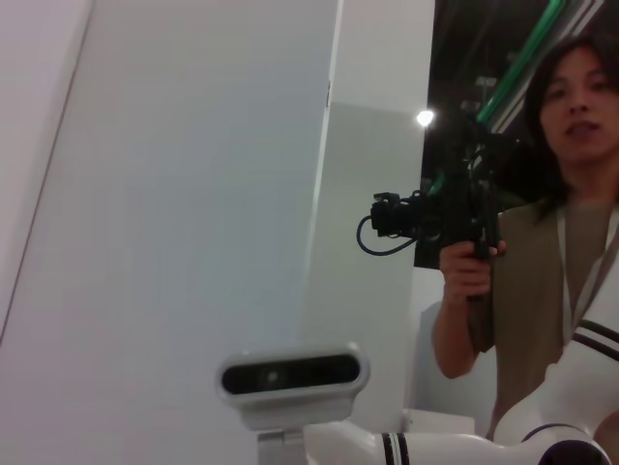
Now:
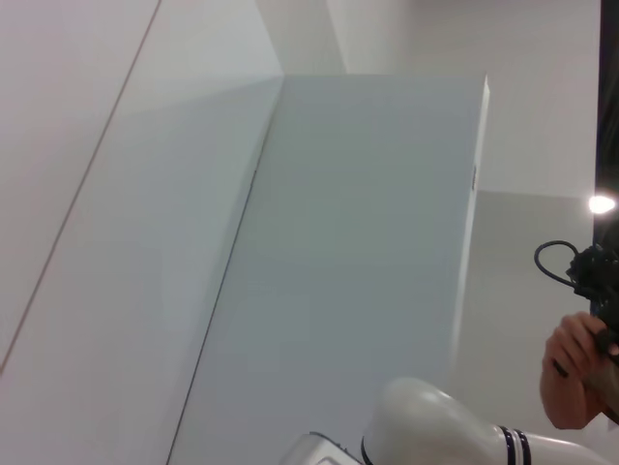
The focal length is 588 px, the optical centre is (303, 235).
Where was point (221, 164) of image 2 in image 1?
[29, 60]
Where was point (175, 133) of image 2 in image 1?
out of view
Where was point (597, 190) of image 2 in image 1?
[428, 105]
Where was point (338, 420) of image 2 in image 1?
[182, 361]
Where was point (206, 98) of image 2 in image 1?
out of view
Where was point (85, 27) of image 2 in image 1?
out of view
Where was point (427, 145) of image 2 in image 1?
[279, 54]
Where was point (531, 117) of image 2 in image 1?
[371, 27]
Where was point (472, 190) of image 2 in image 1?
[326, 108]
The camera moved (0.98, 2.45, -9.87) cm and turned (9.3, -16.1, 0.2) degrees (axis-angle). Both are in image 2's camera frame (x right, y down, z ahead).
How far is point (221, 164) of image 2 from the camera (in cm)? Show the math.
Match in image 1: (29, 60)
Lens distortion: small
Corrected for the turn = (29, 60) rotated by (-9.3, 16.1, -0.2) degrees = (216, 171)
Parallax in y = 171 − 164 = 7 px, too small to triangulate
Depth ≈ 101.1 cm
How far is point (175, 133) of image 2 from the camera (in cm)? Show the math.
Match in image 1: out of view, so can't triangulate
Depth ≈ 86.0 cm
